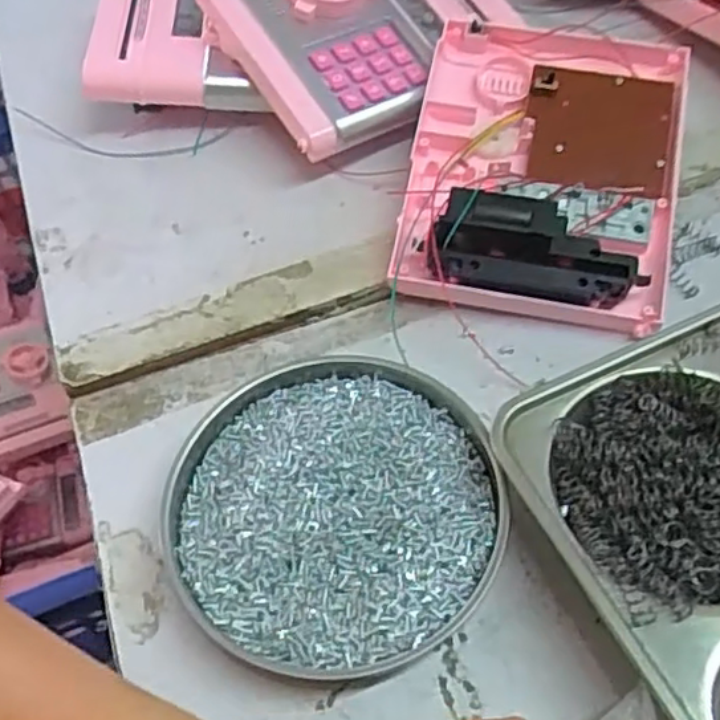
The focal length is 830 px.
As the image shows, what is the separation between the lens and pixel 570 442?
0.33m

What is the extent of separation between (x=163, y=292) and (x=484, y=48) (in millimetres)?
220

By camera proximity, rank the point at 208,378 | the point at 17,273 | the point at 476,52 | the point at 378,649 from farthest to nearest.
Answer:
the point at 17,273, the point at 476,52, the point at 208,378, the point at 378,649

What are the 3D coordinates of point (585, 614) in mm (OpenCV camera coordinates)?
(88, 100, 324)

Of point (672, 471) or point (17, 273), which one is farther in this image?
point (17, 273)

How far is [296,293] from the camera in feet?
1.37

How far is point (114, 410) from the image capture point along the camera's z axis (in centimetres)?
39.5

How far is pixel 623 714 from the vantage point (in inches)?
10.71

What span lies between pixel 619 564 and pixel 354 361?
14.3 centimetres

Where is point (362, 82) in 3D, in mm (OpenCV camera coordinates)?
(1, -153, 456)

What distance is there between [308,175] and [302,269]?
0.07 meters

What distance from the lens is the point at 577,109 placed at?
0.44m

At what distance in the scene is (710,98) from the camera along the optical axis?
47.0 cm

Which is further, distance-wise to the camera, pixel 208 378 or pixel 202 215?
pixel 202 215

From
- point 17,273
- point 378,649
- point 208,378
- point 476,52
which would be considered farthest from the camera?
point 17,273

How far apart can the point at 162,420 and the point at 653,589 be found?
22.7cm

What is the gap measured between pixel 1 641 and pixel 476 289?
0.817 ft

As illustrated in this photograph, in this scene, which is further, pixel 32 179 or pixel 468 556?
pixel 32 179

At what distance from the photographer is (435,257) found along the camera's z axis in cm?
39.9

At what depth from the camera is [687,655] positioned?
0.903ft

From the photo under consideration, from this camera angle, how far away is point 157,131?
0.50 meters

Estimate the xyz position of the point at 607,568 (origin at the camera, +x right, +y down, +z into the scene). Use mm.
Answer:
(87, 73, 292)

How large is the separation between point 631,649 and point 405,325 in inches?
7.40
